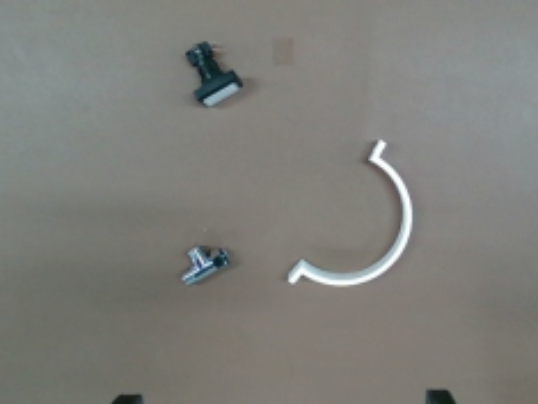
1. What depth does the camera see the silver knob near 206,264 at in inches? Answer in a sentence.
It's 21.8 in away.
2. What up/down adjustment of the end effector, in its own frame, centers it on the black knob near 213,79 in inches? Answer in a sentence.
It's 7.3 in up.
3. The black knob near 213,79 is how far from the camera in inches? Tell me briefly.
About 20.1 in from the camera.
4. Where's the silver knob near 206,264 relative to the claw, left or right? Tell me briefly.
Going by the photo, left.
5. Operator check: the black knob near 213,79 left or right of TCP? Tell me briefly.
left
